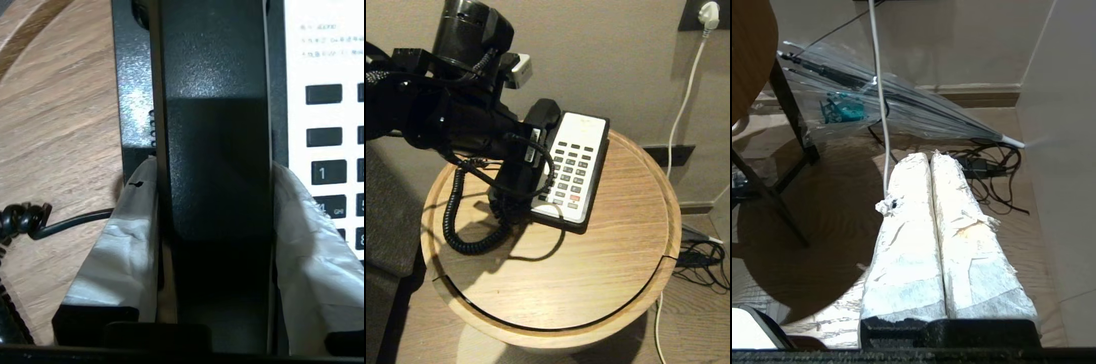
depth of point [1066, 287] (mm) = 633
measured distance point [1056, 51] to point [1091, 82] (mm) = 150
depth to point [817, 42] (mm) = 713
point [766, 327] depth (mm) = 414
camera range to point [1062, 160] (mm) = 638
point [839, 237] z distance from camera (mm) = 736
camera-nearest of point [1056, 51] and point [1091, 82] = point [1091, 82]
